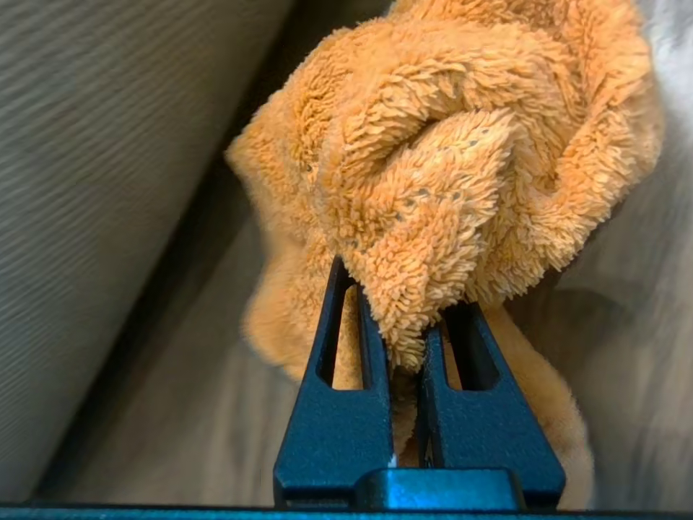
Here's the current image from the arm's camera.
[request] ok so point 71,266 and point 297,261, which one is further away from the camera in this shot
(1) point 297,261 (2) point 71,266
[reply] 2
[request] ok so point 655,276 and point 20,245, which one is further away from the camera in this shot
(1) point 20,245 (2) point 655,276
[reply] 1
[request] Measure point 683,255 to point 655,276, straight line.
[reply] 0.009 m.
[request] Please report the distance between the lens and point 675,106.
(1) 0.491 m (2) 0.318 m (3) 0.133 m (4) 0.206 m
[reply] 3
